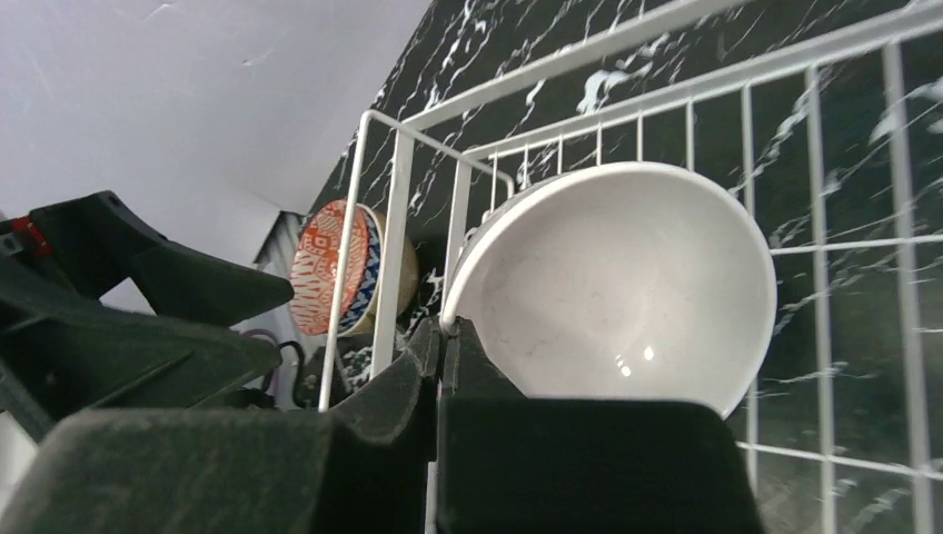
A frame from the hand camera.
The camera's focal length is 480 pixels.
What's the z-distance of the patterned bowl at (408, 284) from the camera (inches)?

16.8

